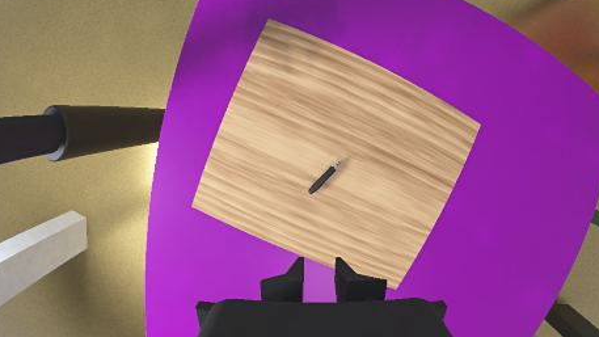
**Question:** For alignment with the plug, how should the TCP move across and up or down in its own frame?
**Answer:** Right: 0.4 in / up: 0.7 in.

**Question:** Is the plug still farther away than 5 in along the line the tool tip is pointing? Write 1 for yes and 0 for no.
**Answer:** 1

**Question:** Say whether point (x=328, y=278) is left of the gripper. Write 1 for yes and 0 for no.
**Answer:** 0

